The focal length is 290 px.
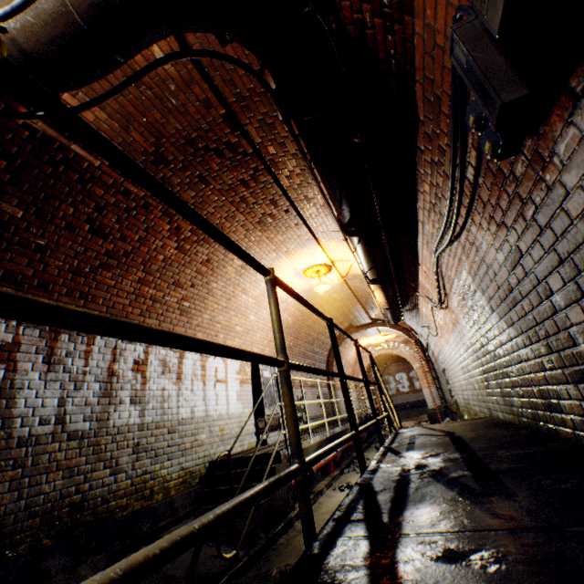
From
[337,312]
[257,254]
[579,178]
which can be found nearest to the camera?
[579,178]

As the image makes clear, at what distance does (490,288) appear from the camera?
8.17 feet

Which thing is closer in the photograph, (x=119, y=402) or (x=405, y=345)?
(x=119, y=402)

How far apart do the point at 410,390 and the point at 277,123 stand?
106ft

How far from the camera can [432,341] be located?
28.1 feet

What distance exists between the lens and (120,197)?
3838 millimetres

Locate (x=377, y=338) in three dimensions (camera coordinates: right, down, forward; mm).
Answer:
(4880, 2636, 16703)

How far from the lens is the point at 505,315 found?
238 centimetres

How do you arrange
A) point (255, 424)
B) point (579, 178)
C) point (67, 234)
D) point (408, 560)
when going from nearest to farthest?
1. point (408, 560)
2. point (579, 178)
3. point (67, 234)
4. point (255, 424)

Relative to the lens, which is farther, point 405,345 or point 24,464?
point 405,345

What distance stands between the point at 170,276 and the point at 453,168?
14.3ft

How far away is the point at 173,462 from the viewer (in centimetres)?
449

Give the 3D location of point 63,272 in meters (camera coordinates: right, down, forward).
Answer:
(-2.80, -0.24, 3.58)

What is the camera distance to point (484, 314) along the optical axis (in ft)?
9.47

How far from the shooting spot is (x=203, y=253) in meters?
5.32

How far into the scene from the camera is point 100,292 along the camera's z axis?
400 cm

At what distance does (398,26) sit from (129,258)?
4.08m

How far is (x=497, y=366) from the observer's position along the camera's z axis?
307cm

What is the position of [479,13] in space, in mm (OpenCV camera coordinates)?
(619, -920, 964)

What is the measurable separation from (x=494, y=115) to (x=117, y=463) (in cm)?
490

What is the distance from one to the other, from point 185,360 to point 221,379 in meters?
1.11

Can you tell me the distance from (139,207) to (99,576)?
14.2 ft

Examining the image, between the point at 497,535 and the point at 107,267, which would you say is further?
the point at 107,267
